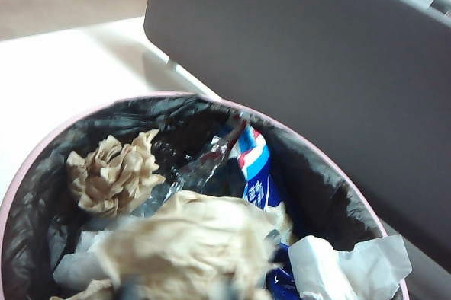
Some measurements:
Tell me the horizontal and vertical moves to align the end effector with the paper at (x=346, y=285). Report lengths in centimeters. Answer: 9.1 right; 10.5 down
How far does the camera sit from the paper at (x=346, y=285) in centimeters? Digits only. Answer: 21.4
